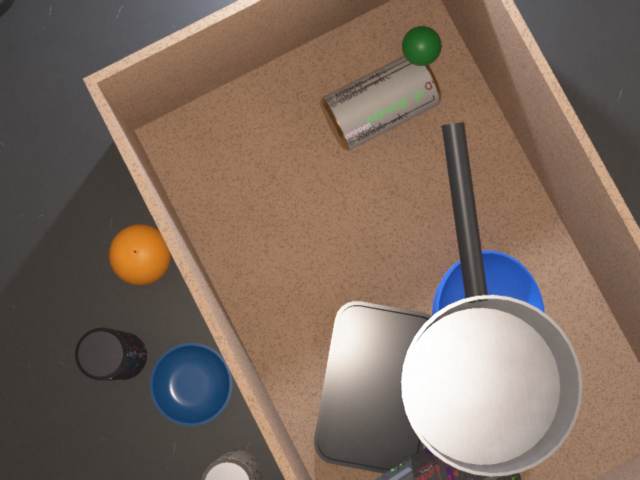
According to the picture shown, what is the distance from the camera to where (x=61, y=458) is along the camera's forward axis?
1294 millimetres

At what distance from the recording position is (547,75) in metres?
1.11

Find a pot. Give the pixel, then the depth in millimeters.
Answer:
(488, 362), 1199 millimeters

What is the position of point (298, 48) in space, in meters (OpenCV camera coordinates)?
(-0.025, -0.219, 1.342)

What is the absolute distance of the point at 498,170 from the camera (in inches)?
52.09

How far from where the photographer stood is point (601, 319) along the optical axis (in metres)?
1.30

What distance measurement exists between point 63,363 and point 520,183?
0.55 m

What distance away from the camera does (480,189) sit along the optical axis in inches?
52.00

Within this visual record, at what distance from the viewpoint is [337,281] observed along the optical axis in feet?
4.30

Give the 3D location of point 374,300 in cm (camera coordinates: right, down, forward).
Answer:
(6.1, 6.8, 130.8)

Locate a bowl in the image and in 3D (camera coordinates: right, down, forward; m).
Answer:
[191,384], at (-0.142, 0.160, 1.298)

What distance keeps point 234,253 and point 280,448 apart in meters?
0.30

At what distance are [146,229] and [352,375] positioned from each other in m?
0.28

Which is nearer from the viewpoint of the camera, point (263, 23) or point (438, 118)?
point (263, 23)

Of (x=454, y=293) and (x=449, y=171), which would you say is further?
(x=454, y=293)

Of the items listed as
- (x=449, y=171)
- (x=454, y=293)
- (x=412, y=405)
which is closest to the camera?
(x=449, y=171)

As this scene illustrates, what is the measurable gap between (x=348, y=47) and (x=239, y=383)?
450mm

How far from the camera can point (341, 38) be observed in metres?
1.34

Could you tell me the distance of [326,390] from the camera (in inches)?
50.94
